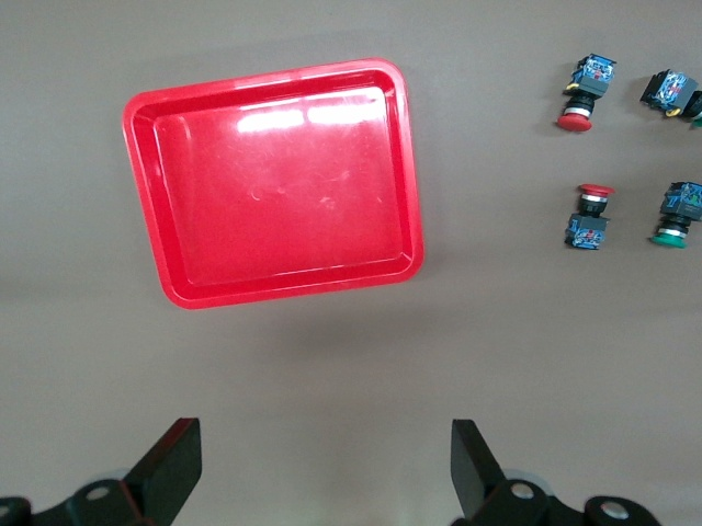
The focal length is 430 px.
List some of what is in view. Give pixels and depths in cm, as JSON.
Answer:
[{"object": "red tray", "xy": [274, 181], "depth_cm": 52.6}]

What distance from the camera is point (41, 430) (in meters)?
0.603

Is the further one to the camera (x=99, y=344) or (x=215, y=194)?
(x=99, y=344)

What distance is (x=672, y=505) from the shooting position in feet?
2.083

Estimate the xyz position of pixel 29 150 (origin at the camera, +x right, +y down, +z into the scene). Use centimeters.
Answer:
(-40.2, -14.5, 52.0)

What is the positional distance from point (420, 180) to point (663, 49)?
1.053ft

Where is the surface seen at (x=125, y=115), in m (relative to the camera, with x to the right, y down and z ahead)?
(-0.258, -0.172, 0.475)

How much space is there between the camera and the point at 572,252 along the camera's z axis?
0.551 m

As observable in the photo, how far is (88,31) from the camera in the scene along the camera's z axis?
49.1 cm

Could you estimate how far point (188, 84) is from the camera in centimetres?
50.5

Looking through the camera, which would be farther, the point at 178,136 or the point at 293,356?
the point at 293,356

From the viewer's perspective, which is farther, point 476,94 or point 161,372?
point 161,372

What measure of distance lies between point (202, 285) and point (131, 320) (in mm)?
115

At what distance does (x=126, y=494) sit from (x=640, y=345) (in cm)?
65.6

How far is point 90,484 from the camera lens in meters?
0.105

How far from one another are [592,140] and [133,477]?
1.905ft

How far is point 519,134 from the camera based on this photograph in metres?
0.519

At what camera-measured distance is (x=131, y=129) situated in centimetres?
47.8
